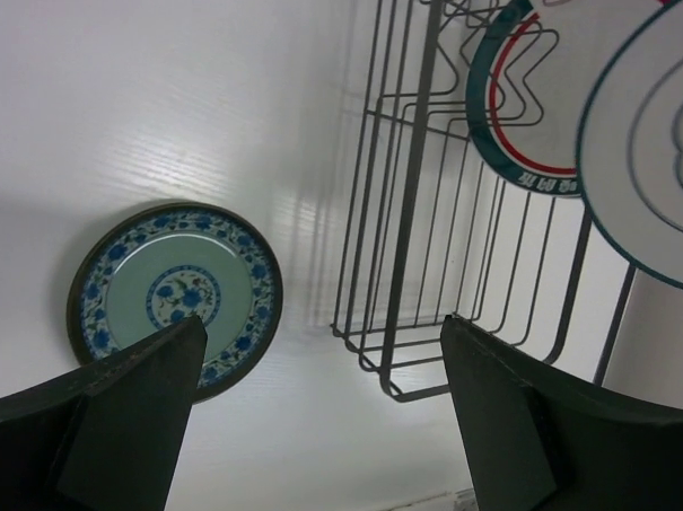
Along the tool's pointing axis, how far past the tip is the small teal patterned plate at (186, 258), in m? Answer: Still 0.130 m.
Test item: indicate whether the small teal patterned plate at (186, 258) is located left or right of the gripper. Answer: From what I can see, left.
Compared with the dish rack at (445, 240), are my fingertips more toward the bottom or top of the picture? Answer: The fingertips are closer to the bottom edge than the dish rack at (445, 240).
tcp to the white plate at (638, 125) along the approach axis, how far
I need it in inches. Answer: Roughly 7.4 in.
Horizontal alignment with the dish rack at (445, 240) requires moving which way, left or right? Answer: Easy: right.
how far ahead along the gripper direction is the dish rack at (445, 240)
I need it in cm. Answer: Around 25.1 cm forward.
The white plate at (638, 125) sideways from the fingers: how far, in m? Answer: It comes to 0.215 m right.
